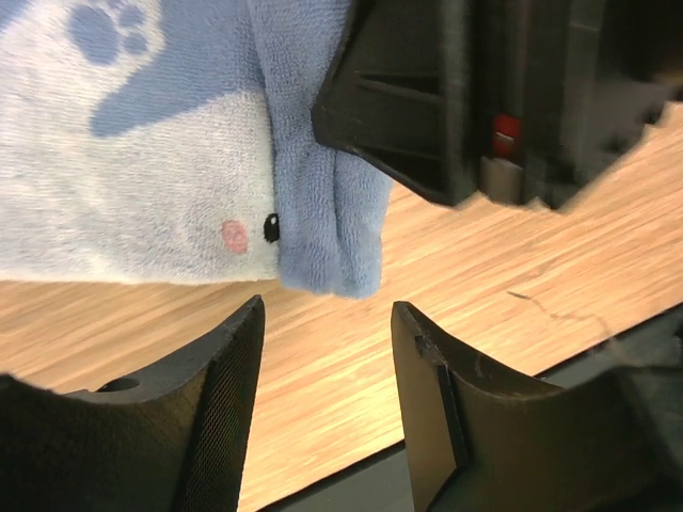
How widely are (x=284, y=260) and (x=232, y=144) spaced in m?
0.05

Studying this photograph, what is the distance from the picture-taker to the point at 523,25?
6.4 cm

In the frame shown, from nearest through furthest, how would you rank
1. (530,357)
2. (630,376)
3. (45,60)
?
(630,376) → (45,60) → (530,357)

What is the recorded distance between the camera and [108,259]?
0.17 m

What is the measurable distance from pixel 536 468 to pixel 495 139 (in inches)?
2.21

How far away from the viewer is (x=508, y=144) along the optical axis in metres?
0.08

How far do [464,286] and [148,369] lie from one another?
174mm

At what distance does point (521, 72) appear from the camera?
0.222 feet

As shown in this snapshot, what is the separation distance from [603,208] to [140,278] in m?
0.24

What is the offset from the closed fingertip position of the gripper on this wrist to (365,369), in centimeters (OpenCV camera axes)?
(1.6, 4.1, 7.6)

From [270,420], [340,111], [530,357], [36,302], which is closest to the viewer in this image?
[340,111]

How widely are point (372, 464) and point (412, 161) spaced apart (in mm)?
195

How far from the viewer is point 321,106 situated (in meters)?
0.14

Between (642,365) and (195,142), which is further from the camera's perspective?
(642,365)

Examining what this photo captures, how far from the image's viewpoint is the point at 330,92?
136 millimetres

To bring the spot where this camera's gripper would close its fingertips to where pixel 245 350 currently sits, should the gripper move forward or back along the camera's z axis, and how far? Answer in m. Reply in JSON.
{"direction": "back", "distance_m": 0.039}

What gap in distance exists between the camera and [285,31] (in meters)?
0.15

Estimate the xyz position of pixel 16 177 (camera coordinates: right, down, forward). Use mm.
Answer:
(-129, -32, 164)

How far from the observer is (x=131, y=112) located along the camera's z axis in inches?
6.50

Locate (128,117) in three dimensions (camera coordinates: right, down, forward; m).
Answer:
(-0.085, -0.056, 0.166)

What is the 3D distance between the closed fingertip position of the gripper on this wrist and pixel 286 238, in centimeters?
4.9

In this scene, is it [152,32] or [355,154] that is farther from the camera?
[152,32]

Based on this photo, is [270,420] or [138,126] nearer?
[138,126]

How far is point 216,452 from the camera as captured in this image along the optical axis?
0.271 feet

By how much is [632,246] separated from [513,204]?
8.11 inches

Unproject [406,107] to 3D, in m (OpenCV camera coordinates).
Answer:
(0.017, -0.040, 0.111)

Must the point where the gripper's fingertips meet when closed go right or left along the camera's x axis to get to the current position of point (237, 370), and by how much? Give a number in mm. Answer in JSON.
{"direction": "left", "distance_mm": 22}
